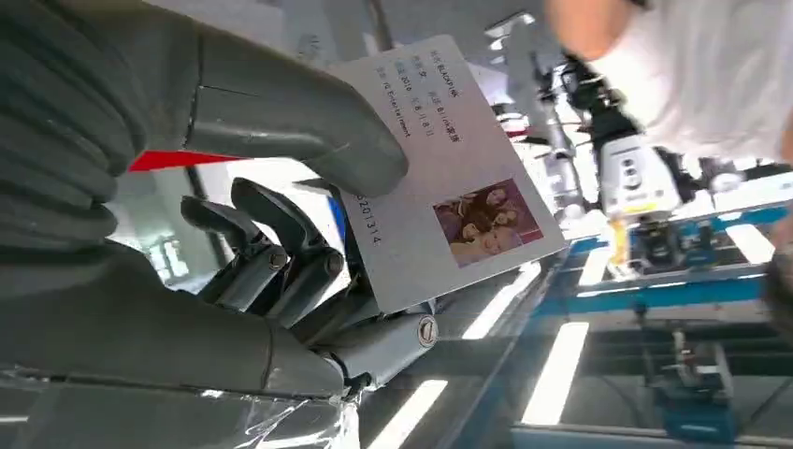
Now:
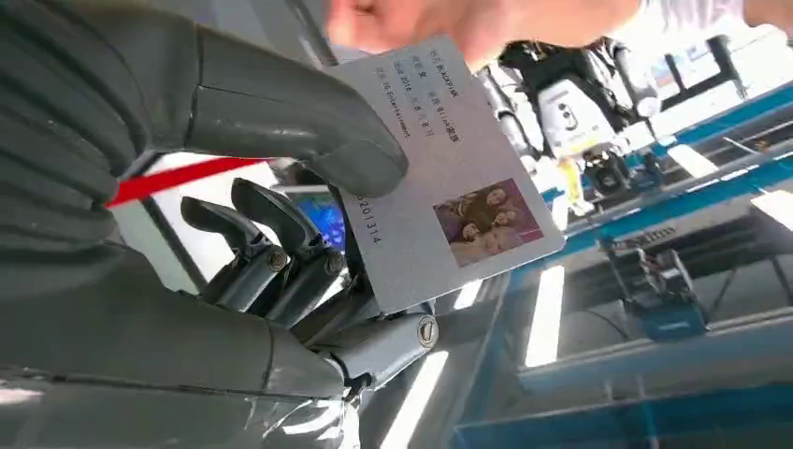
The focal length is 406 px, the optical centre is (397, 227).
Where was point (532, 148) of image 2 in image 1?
[582, 198]
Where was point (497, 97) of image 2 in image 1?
[556, 135]
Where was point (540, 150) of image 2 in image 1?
[592, 202]
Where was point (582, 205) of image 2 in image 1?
[624, 271]
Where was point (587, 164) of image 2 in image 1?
[641, 228]
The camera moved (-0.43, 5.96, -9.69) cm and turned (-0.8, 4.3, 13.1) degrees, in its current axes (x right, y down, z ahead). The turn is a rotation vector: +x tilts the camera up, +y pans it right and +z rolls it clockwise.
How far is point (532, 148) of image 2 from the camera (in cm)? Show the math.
Same point in image 1: (582, 198)
Lens distortion: small
Without the rotation = (582, 198) rotated by (0.8, -4.3, -13.1) degrees = (535, 157)
Parallax in y = 157 − 148 = 9 px, too small to triangulate
Depth ≈ 211.2 cm
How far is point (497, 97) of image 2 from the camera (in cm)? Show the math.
Same point in image 1: (556, 135)
Lens distortion: small
Without the rotation = (556, 135) rotated by (0.8, -4.3, -13.1) degrees = (498, 102)
Parallax in y = 102 − 97 = 5 px, too small to triangulate
Depth ≈ 208.1 cm
